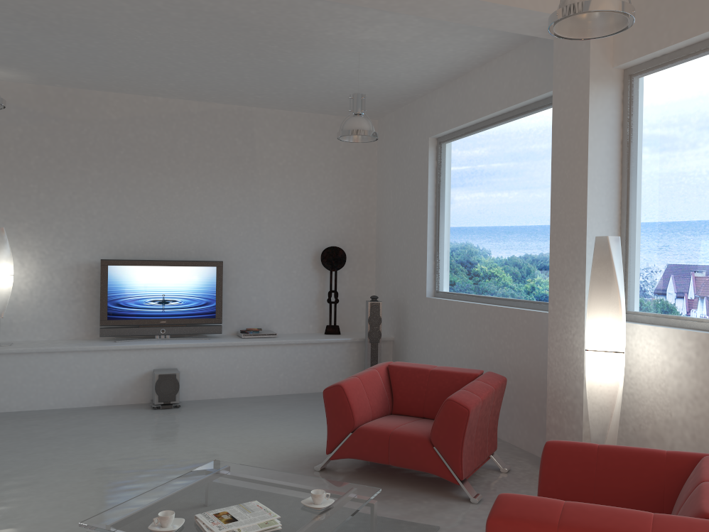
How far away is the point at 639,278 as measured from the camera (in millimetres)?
4388

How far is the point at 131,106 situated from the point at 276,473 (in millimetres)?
5187

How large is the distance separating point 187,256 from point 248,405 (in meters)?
1.99

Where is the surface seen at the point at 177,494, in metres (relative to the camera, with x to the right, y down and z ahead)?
(-0.98, 1.26, 3.48)

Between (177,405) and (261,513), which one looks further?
(177,405)

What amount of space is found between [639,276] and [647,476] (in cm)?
180

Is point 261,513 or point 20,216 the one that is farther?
point 20,216

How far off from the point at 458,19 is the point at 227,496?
3451mm

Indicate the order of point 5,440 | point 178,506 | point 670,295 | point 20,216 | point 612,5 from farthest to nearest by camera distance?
point 20,216 > point 5,440 > point 670,295 > point 178,506 > point 612,5

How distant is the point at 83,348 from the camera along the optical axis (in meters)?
6.63

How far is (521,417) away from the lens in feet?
17.8

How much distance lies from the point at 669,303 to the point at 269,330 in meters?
4.96

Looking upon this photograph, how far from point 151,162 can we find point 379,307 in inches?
126

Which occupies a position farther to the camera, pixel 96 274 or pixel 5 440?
pixel 96 274

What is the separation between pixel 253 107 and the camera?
25.9 ft

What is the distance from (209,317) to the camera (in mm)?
7494

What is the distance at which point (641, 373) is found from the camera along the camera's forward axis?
420 cm

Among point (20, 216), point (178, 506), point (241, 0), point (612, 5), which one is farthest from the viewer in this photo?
point (20, 216)

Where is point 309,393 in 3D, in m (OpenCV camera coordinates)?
(-0.54, 1.53, 7.56)

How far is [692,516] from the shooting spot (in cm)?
229

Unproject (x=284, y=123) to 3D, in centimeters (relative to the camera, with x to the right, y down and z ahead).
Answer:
(-89, -182, 804)

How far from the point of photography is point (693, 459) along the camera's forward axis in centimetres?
291

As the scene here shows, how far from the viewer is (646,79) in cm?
435
